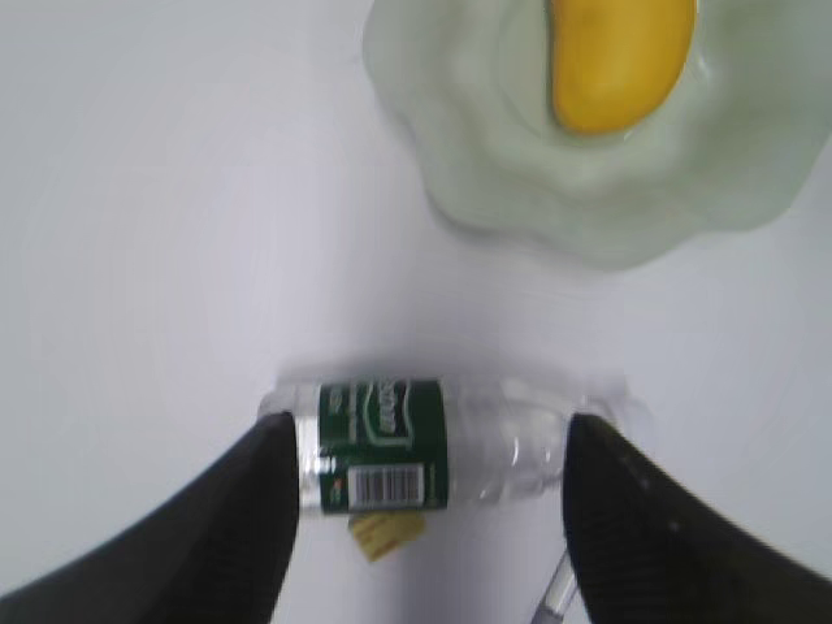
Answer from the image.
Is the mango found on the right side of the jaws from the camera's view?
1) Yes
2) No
1) Yes
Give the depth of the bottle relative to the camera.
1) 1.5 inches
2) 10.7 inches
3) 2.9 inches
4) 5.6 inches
2) 10.7 inches
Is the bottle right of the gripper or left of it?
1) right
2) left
1) right
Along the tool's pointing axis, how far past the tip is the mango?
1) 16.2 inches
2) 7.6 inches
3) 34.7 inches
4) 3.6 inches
2) 7.6 inches
